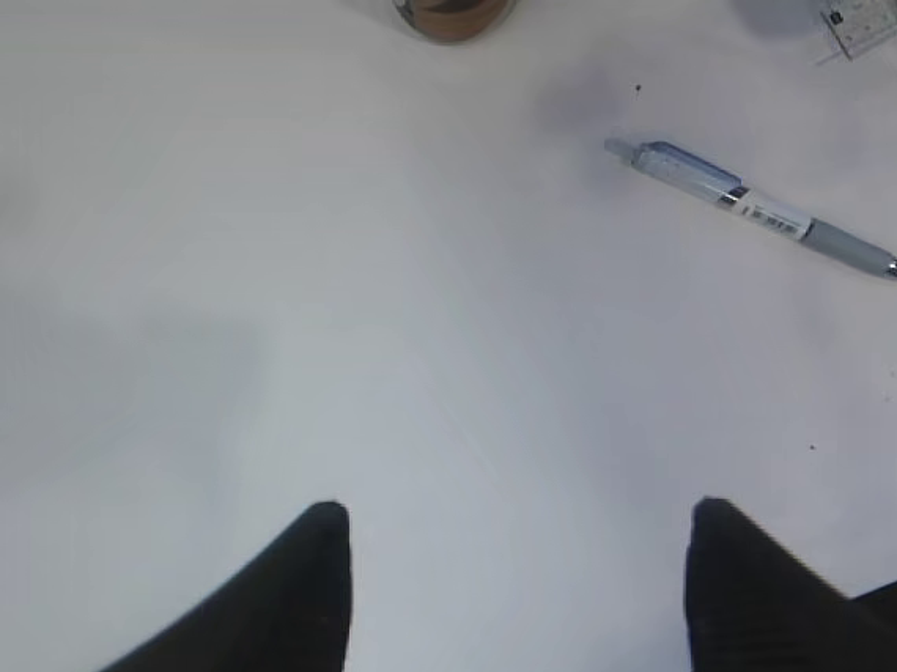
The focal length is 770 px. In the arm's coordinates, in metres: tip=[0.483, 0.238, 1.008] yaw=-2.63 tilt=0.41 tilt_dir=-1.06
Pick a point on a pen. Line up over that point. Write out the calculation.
Pen: pixel (663, 161)
Where the gripper would land: (512, 442)
Error right in the image ≈ 0.067 m
Error up in the image ≈ 0.127 m
Image right, in the arm's axes = (cos(yaw), sin(yaw)) = (cos(-2.63), sin(-2.63)) = (-0.872, -0.490)
Image up, in the arm's axes = (-sin(yaw), cos(yaw)) = (0.490, -0.872)
Move = error right × image right + error up × image up = 0.067 × (-0.872, -0.490) + 0.127 × (0.490, -0.872) = (0.004, -0.144) m
Target = tip + move = (0.483, 0.238) + (0.004, -0.144) = (0.487, 0.094) m
Length of the move = √(0.004² + (-0.144)²) = 0.144 m
Lined up already (within 0.02 m)? 0.144 ≥ 0.02, so no
